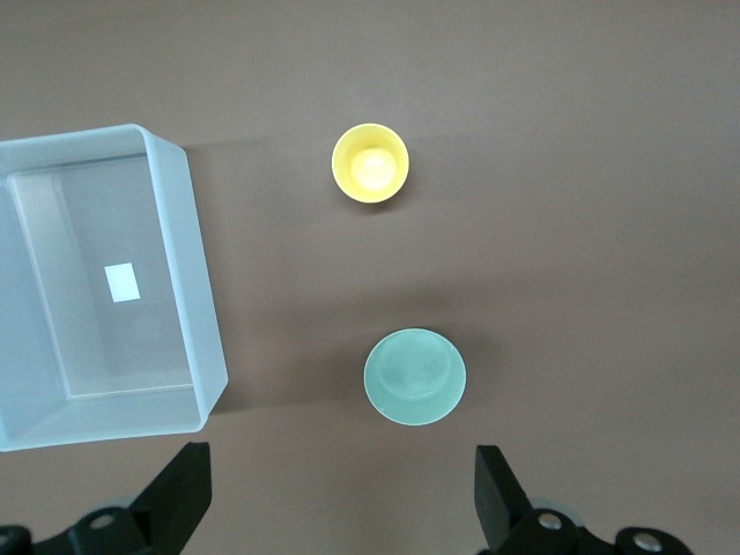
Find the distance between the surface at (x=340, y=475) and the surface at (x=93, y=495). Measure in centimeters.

34.5

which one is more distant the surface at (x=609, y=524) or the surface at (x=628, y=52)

surface at (x=609, y=524)

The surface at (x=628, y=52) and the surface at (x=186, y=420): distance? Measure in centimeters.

63.6

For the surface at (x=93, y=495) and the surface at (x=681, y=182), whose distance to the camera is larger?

surface at (x=93, y=495)

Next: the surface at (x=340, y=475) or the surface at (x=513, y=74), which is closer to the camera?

surface at (x=513, y=74)

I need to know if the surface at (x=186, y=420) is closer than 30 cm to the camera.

No.

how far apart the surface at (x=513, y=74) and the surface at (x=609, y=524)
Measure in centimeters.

58.9

